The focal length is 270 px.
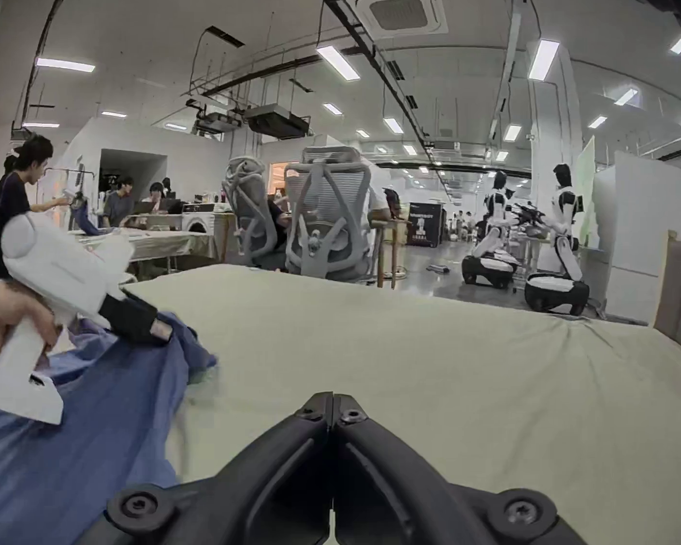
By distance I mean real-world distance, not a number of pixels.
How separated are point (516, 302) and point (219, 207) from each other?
3.321m

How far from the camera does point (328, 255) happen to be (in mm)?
1496

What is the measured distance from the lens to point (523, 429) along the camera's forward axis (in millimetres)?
281

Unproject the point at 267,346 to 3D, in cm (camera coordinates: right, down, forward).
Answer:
(-14.3, 14.3, 51.1)

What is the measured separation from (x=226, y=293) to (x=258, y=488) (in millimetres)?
849

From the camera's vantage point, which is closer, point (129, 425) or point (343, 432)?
point (343, 432)

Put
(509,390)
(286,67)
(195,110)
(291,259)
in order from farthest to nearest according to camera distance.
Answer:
1. (195,110)
2. (286,67)
3. (291,259)
4. (509,390)

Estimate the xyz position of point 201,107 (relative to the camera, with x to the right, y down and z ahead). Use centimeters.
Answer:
(-358.9, -428.9, 575.0)

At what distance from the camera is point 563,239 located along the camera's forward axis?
219.4cm

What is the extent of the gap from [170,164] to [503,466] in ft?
24.891

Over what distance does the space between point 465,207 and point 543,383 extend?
24.076 ft

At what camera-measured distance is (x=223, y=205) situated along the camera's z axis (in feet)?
8.383

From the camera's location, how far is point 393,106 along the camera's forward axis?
634.6 centimetres

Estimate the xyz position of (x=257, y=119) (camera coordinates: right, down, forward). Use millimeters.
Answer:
(-2067, -3852, 6051)

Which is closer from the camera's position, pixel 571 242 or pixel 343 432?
pixel 343 432

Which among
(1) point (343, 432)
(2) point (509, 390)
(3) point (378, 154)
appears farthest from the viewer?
(3) point (378, 154)

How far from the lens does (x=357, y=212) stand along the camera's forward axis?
57.10 inches

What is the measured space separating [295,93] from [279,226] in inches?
250.28

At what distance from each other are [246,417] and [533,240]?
12.296ft

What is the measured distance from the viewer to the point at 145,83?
4.608 m

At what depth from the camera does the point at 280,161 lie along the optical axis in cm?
712.8

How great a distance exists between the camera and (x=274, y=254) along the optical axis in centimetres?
192.3
